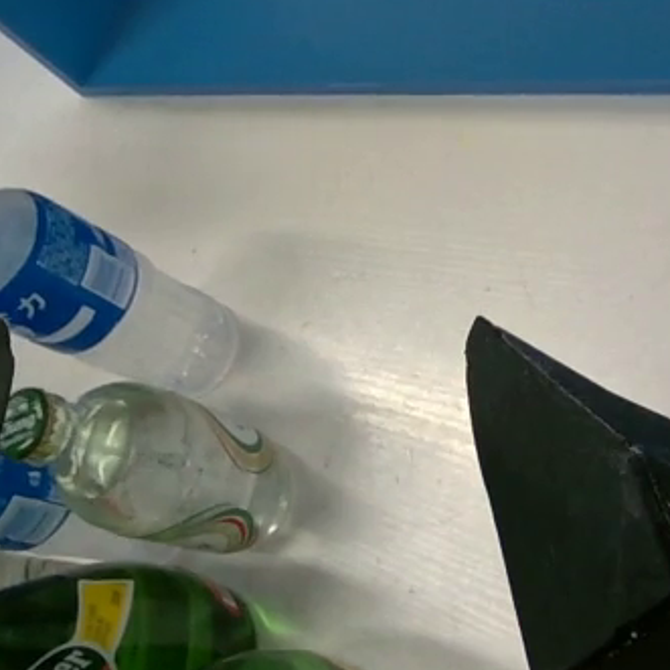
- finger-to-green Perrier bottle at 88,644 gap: 0.211m
